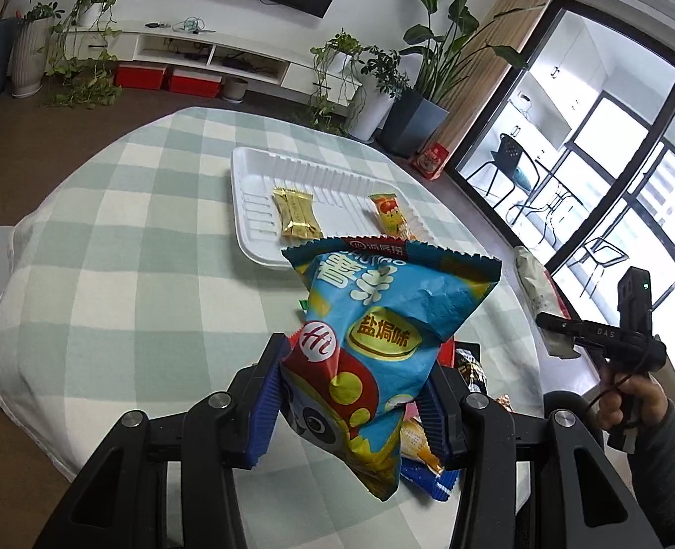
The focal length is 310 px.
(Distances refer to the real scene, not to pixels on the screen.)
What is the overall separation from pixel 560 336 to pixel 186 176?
21.14 inches

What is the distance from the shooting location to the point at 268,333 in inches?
10.18

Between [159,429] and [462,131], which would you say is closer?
[159,429]

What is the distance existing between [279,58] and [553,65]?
2871 mm

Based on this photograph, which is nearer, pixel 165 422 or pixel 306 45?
pixel 165 422

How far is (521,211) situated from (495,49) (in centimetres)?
201.7

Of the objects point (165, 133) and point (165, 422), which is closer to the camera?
point (165, 422)

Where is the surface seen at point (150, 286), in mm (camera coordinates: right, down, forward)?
(-161, 11, 230)

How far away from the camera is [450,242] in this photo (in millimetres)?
560

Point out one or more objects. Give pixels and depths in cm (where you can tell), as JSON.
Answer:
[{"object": "white foam tray", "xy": [252, 237]}, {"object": "orange snack packet", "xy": [390, 213], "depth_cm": 44.1}, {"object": "black packet", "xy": [472, 370], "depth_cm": 28.1}, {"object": "blue wrapper", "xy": [429, 484], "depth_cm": 19.4}, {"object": "checked tablecloth", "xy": [123, 262], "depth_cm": 22.9}, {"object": "blue chip bag", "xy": [381, 337], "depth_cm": 9.1}]

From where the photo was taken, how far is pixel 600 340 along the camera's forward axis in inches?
11.02

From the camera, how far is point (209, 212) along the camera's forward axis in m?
0.324

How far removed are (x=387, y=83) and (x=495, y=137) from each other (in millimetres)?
1474

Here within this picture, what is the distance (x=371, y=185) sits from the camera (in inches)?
19.95

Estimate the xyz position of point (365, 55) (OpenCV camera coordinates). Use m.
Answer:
(0.216, -1.799, 2.071)

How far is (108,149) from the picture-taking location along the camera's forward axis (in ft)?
1.007

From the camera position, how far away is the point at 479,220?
8.312ft

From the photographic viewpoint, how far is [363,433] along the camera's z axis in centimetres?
8.8
